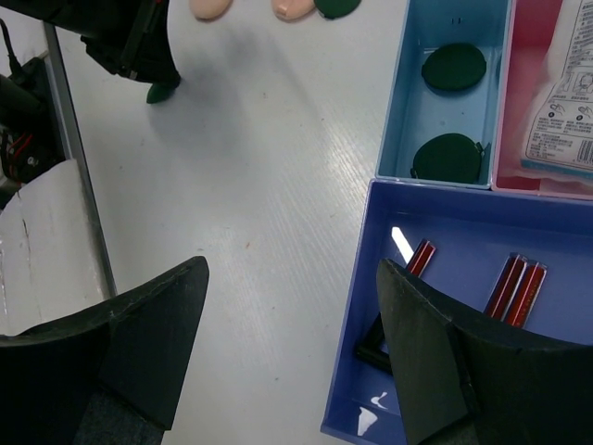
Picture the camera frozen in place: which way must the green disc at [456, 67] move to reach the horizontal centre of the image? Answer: left
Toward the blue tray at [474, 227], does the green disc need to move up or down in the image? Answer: down
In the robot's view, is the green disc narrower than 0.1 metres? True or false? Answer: True
